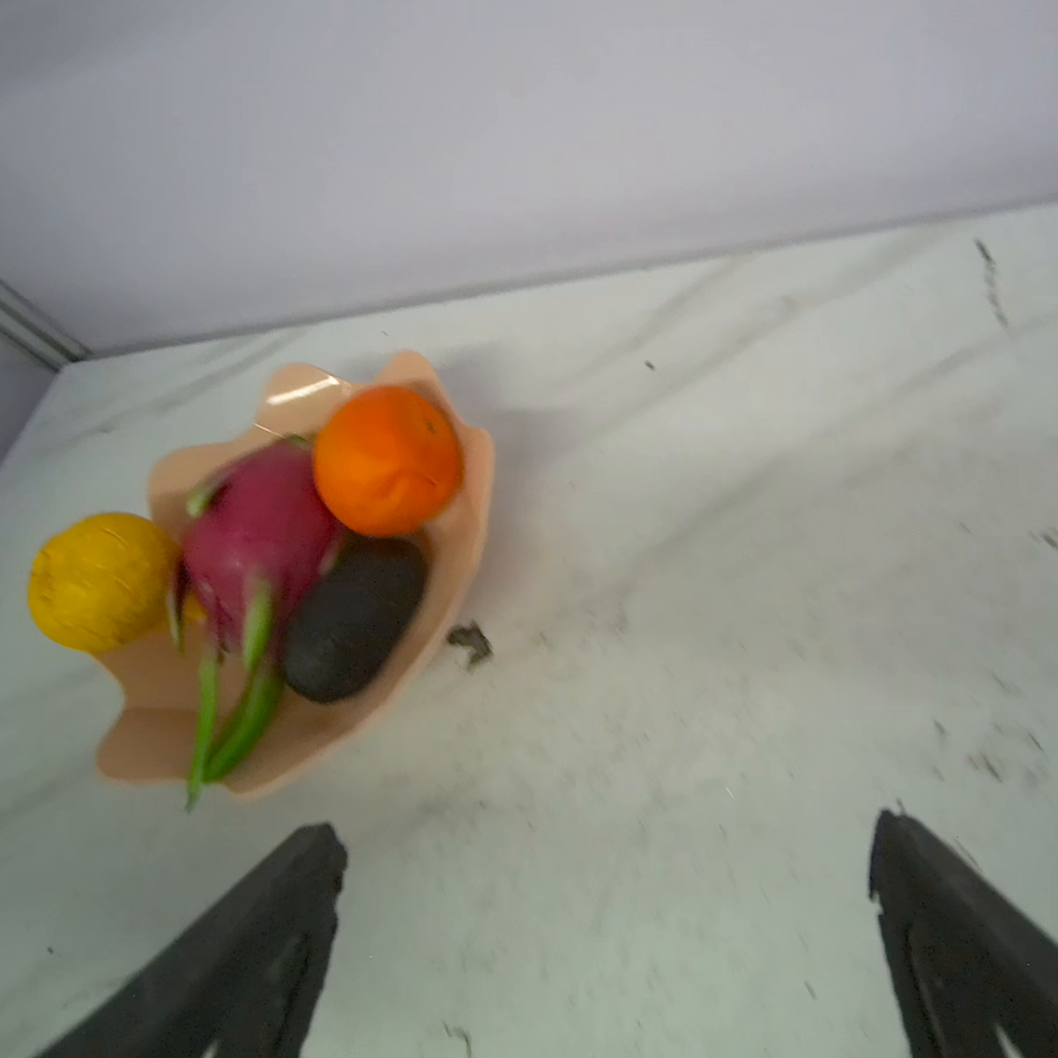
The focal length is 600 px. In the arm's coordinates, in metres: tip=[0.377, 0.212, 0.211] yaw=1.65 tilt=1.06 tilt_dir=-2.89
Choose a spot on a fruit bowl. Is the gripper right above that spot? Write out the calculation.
Fruit bowl: pixel (143, 724)
Spot straight below the gripper: (728, 887)
Gap right in the image ≈ -0.290 m
Gap up in the image ≈ 0.071 m
Image right, in the arm's axes = (cos(yaw), sin(yaw)) = (cos(1.65), sin(1.65)) = (-0.079, 0.997)
Image up, in the arm's axes = (-sin(yaw), cos(yaw)) = (-0.997, -0.079)
Move = gap right * image right + gap up * image up = -0.290 * (-0.079, 0.997) + 0.071 * (-0.997, -0.079) = (-0.048, -0.295) m
New position = tip + move = (0.377, 0.212) + (-0.048, -0.295) = (0.329, -0.083) m
Distance to move = sqrt((-0.048)^2 + (-0.295)^2) = 0.299 m
Lined up (within 0.02 m)? 0.299 >= 0.02, so no
